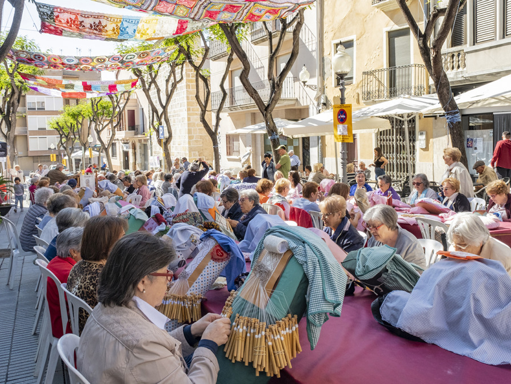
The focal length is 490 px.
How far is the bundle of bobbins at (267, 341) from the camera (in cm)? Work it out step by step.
Edge pixels: (224, 349), (301, 349)
Real span ≈ 33.7 cm
Apparent span = 301 − 224 = 77 px
Depth = focal length × real span / apparent span = 490 × 33.7 / 77 = 214.5 cm
